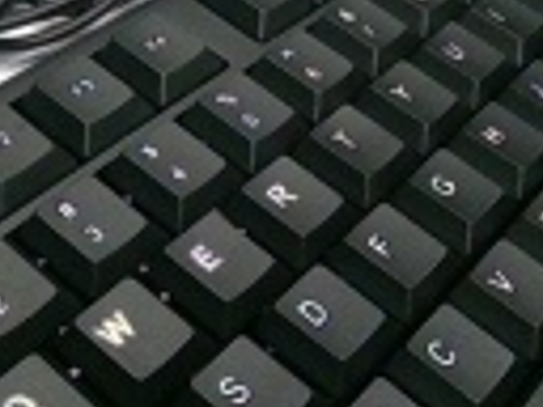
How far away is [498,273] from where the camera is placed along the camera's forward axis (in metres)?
0.15

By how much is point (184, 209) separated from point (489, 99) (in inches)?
2.84

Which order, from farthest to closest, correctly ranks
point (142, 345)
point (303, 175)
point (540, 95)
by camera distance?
point (540, 95)
point (303, 175)
point (142, 345)

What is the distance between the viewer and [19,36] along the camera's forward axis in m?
0.20

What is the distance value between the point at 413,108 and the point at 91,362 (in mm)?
79

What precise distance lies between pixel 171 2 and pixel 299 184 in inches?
2.16

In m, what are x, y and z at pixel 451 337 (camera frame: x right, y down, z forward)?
(0.028, 0.021, 0.144)

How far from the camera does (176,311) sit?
143 millimetres

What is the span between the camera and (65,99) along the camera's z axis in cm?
16.1

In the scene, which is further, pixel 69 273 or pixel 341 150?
pixel 341 150

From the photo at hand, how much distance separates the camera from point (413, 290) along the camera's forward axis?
14.9 centimetres

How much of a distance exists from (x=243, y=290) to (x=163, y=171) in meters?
0.03

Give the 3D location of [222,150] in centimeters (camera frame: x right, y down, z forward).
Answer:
(-0.9, -0.9, 16.5)

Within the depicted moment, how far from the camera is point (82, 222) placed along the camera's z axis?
0.14 m

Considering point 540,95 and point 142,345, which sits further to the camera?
point 540,95

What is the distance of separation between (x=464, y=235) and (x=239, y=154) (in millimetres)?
42

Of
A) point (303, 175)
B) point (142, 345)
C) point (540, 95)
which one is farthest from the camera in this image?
point (540, 95)

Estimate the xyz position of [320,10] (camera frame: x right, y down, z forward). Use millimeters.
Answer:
(10, -41, 195)

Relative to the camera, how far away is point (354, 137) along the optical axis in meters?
0.17

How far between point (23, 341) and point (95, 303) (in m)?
0.01

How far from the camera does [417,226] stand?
16.2cm

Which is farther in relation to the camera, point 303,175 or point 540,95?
point 540,95

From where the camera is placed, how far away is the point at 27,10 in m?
0.19
